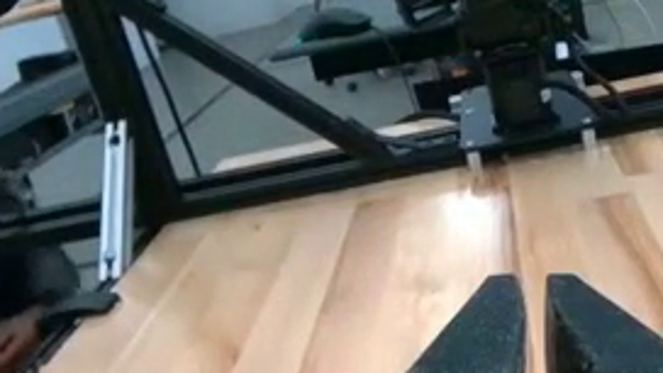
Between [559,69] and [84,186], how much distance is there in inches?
20.52

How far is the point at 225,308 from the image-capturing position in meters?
0.586

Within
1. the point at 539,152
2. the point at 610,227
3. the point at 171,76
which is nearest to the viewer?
the point at 610,227

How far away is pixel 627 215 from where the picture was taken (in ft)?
1.770

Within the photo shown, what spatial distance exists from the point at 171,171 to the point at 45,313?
0.187m

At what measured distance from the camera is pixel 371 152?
2.440 feet

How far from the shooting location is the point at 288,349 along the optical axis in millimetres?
504

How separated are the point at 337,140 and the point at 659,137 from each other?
0.292 metres

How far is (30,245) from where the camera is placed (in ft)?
2.734

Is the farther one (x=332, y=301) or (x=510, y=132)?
(x=510, y=132)

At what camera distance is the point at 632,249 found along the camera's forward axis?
494mm

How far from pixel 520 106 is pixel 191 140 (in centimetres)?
38.5

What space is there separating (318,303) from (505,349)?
479 millimetres

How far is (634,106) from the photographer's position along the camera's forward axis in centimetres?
70.2

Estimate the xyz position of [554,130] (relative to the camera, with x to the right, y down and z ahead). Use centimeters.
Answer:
(20.0, -5.0, 68.7)

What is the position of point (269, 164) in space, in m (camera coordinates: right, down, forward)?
(-0.056, -0.022, 0.796)

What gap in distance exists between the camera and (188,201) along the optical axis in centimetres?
79.1

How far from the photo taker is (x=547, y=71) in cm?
76.7

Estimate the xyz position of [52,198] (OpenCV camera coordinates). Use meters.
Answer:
(-0.286, 0.012, 0.892)

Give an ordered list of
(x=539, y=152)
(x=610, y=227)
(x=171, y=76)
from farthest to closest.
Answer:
(x=171, y=76) → (x=539, y=152) → (x=610, y=227)

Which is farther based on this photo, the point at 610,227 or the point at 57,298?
the point at 57,298

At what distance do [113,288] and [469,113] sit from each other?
352mm
